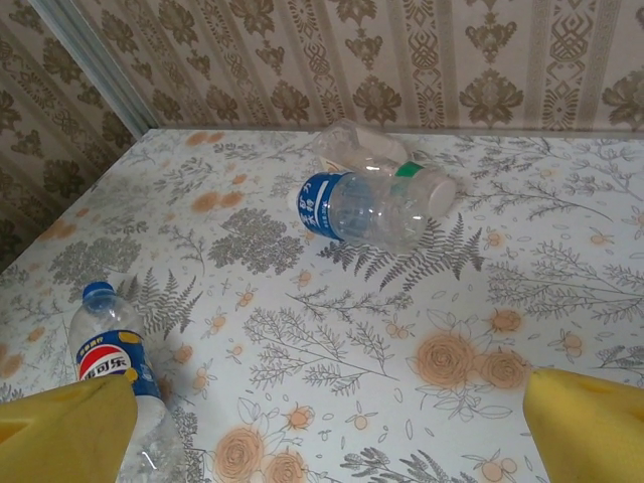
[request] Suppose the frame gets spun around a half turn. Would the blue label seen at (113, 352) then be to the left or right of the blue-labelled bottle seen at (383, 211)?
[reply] right
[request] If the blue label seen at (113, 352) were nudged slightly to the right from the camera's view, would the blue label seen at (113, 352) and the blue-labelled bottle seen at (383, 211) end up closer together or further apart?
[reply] closer together
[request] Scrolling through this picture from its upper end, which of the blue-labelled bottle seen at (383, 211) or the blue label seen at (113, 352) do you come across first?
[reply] the blue-labelled bottle
